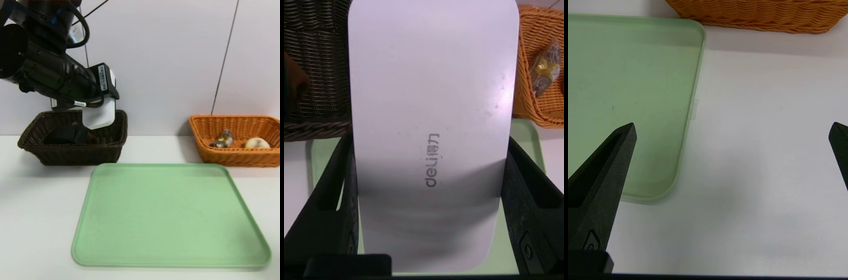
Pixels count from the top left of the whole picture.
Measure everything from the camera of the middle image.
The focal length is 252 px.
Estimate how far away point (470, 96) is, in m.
0.10
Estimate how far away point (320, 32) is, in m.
0.36
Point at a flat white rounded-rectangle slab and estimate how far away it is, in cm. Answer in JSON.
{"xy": [431, 96], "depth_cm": 9.8}
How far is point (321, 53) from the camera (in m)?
0.35
